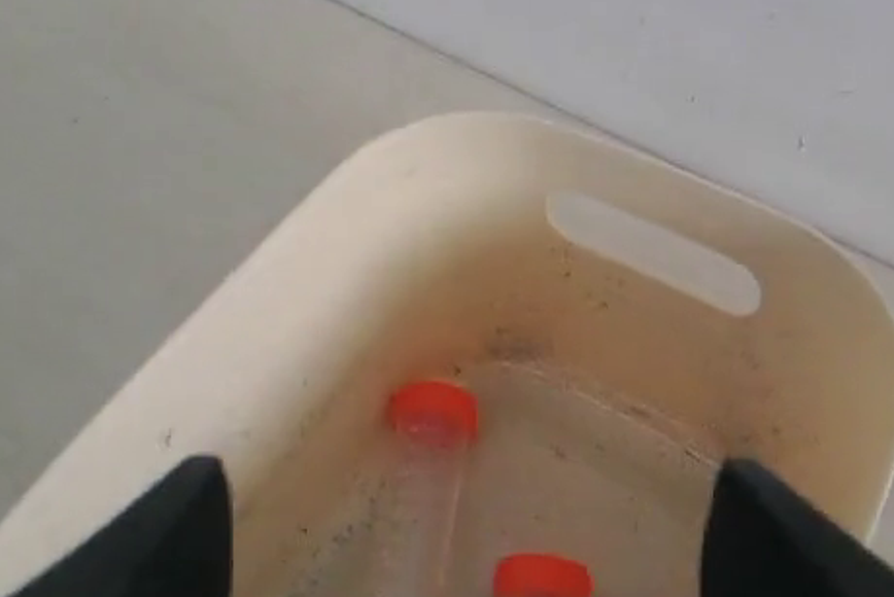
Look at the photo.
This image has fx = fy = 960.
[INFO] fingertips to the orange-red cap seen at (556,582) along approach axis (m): 0.178
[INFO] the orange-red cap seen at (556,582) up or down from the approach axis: down
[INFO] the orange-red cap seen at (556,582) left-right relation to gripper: right
